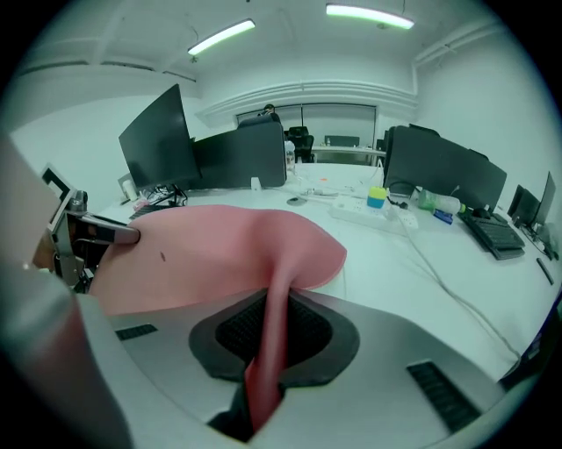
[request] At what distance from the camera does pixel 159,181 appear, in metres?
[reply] roughly 0.496 metres
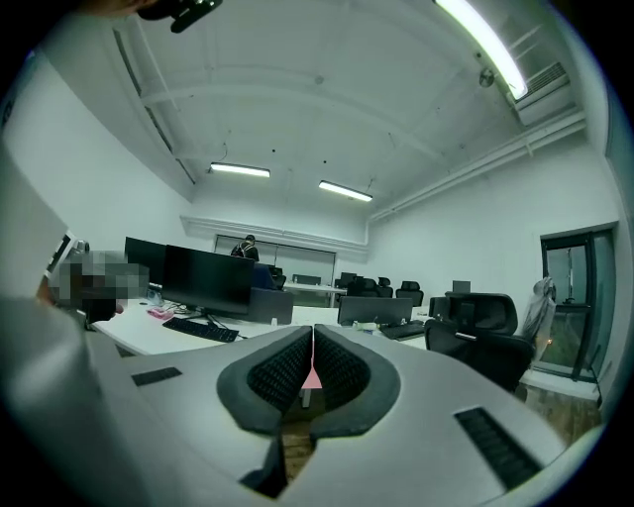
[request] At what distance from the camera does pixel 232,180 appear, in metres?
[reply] roughly 3.654 metres
